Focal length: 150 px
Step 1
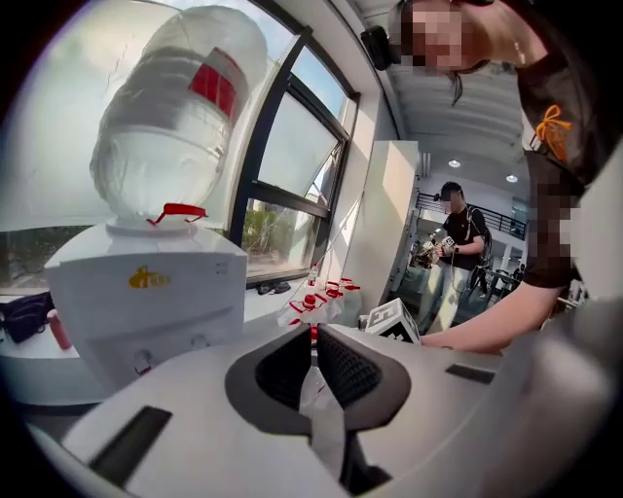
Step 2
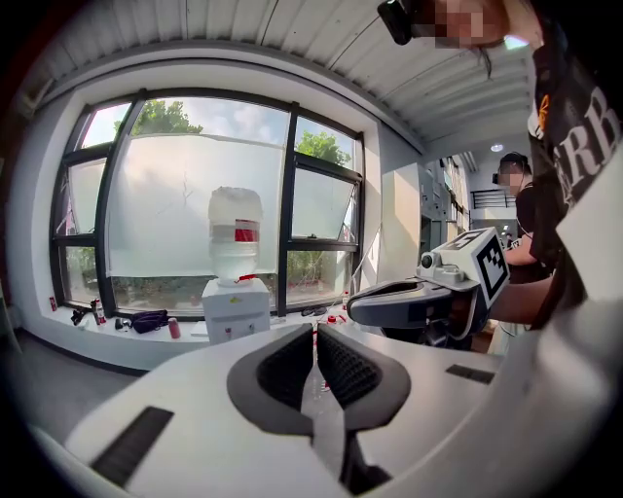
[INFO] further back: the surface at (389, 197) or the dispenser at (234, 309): The surface at (389, 197)
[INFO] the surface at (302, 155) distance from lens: 4.2 ft
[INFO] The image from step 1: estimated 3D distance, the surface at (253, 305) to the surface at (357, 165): 4.9 ft
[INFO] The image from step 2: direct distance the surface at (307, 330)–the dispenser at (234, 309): 2.1 ft
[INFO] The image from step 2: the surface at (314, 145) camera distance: 4.7 ft
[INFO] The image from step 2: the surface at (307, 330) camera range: 0.3 ft
